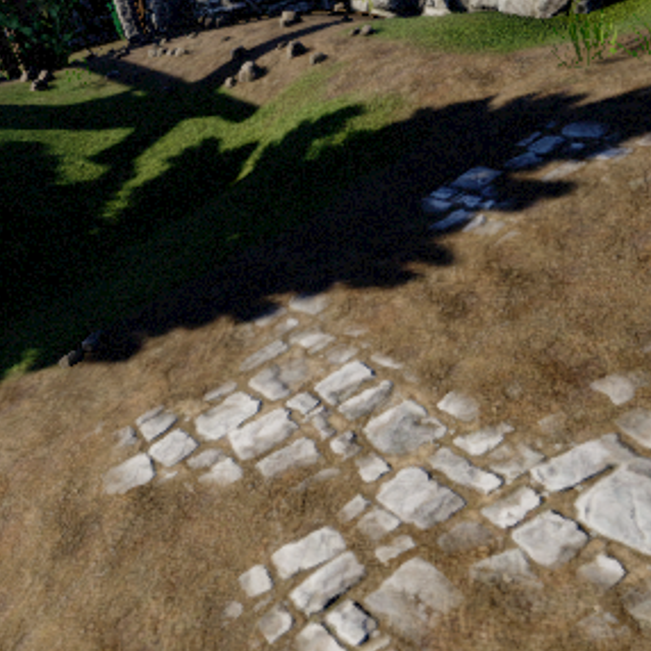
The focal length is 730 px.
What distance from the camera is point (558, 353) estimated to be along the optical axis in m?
4.31

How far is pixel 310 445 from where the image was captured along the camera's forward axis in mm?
4181

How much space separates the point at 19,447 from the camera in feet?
15.8

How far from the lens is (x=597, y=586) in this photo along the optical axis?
3.06m

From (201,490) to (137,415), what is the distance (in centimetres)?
95

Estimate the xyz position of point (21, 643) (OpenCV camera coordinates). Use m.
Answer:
(-1.54, 1.61, 3.53)

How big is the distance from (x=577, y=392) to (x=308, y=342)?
1777 mm

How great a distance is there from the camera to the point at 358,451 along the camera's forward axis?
4.04 m

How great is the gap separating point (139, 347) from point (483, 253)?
2.65 meters

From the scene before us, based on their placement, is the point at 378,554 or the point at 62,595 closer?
the point at 378,554

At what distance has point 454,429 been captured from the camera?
4.01 m

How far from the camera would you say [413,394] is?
4.31 metres

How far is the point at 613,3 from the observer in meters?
9.63

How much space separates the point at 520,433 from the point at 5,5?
43.5 ft

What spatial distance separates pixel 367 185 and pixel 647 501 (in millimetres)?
4181

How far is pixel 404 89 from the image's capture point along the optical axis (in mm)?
8177

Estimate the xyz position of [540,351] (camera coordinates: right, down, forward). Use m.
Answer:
(1.23, 0.16, 4.36)

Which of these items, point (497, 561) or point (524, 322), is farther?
point (524, 322)

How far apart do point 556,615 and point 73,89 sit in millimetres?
11319

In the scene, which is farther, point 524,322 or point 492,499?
point 524,322

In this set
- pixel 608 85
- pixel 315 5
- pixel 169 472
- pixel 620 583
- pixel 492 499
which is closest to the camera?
pixel 620 583

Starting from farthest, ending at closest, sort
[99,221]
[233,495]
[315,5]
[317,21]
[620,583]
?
[315,5], [317,21], [99,221], [233,495], [620,583]

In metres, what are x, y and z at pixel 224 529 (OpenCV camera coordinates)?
(-0.55, 1.08, 3.80)
